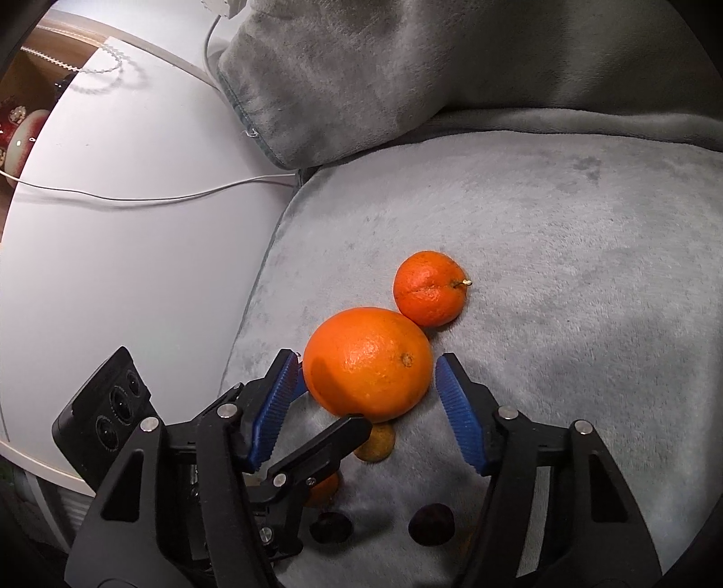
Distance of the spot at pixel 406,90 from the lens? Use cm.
approximately 16.3cm

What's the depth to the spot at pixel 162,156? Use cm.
approximately 24.0cm

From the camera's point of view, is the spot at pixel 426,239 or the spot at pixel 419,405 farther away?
the spot at pixel 426,239

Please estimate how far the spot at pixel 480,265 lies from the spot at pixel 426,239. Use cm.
approximately 4.6cm

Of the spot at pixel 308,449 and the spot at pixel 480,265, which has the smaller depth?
the spot at pixel 308,449

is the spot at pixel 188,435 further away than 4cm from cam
yes

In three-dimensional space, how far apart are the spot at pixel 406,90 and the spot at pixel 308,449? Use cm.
approximately 22.7cm

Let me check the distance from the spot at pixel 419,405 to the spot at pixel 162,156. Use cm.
approximately 36.2cm

